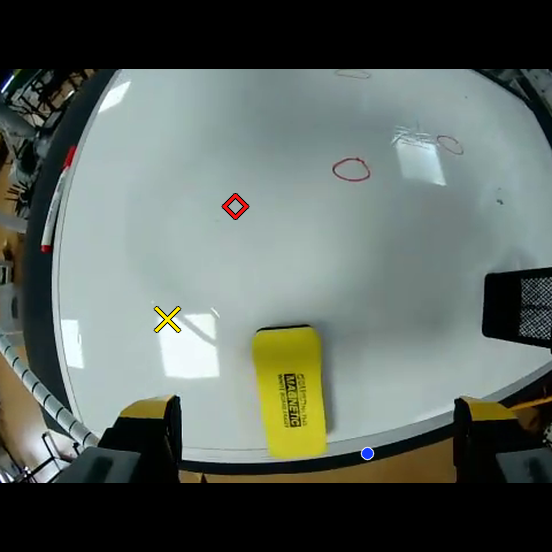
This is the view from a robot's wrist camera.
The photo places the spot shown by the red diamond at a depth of 20.3 cm.
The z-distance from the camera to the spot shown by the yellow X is 19.6 cm.
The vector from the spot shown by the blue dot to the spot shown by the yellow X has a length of 22.9 cm.
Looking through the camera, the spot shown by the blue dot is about 17.9 cm away.
